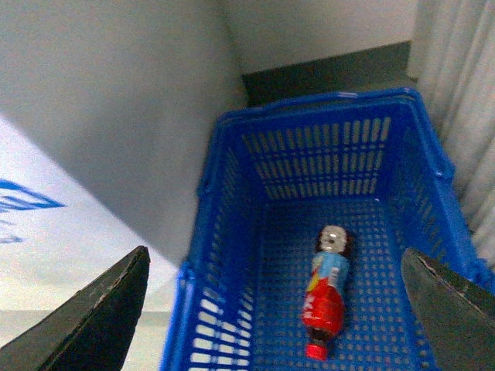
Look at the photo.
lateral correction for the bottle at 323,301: right
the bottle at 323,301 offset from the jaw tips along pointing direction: 11in
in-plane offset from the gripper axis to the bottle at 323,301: right by 5in, down by 13in
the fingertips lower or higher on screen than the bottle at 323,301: higher
